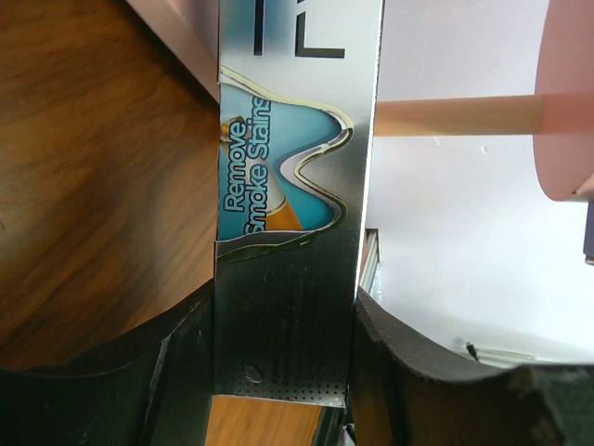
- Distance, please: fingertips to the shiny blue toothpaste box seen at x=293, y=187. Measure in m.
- 0.055 metres
